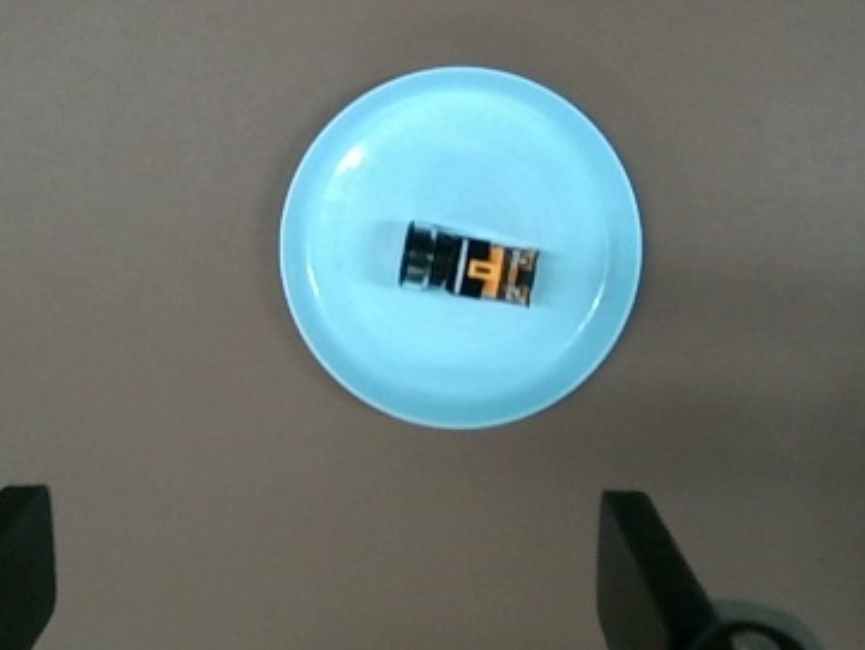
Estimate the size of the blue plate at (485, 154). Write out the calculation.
Actual size: about 18.5 cm
Edge pixels: (334, 375), (588, 120)
Size in pixels = sqrt((588 - 334)^2 + (375 - 120)^2) = 360 px
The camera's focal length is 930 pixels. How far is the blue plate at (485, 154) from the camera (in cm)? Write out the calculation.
Distance = focal length * actual size / size in pixels = 930 * 18.5 / 360 = 47.8 cm
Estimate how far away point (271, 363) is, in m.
0.495
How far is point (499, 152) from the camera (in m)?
0.487
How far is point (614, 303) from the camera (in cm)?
48.0
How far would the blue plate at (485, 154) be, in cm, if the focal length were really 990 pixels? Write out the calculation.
Distance = focal length * actual size / size in pixels = 990 * 18.5 / 360 = 50.9 cm
